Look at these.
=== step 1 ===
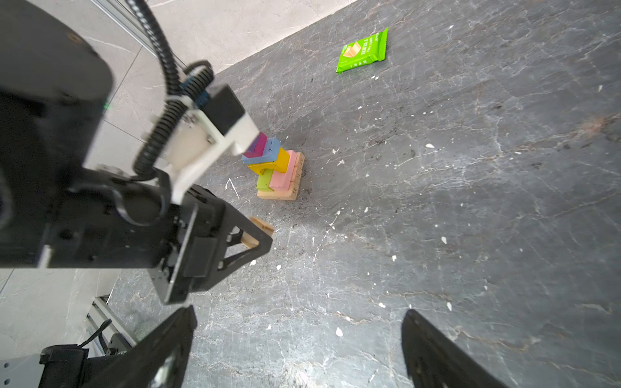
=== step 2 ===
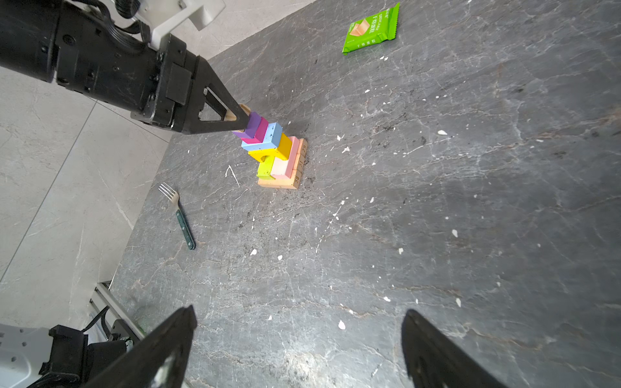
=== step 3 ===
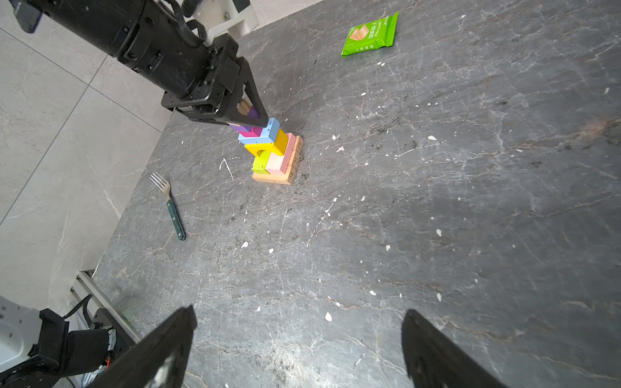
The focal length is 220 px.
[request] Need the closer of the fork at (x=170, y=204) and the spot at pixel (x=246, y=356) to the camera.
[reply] the spot at pixel (x=246, y=356)
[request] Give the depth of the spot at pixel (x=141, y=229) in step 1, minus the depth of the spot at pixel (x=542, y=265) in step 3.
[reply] -33 millimetres
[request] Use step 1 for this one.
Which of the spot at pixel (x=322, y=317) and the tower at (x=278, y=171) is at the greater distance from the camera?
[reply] the tower at (x=278, y=171)
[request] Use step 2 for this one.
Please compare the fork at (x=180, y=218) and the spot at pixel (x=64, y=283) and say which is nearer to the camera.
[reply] the fork at (x=180, y=218)
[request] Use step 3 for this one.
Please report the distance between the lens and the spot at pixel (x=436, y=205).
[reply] about 226 millimetres
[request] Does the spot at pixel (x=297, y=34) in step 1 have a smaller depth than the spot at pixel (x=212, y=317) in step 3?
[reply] no
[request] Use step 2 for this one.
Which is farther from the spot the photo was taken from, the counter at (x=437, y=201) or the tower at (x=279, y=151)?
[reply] the tower
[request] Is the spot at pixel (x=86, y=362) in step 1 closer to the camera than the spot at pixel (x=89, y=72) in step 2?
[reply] no
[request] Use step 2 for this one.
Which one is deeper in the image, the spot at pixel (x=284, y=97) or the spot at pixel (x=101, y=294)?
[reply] the spot at pixel (x=101, y=294)
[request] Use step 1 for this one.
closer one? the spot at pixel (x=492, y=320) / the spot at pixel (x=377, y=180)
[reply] the spot at pixel (x=492, y=320)
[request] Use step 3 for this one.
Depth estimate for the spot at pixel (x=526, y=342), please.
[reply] about 164 millimetres
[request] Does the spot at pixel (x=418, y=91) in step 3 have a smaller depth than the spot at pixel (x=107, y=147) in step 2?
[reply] yes
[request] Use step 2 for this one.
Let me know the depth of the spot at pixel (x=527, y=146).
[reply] about 196 millimetres
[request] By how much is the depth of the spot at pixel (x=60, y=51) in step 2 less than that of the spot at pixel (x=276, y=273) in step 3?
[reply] 142 millimetres
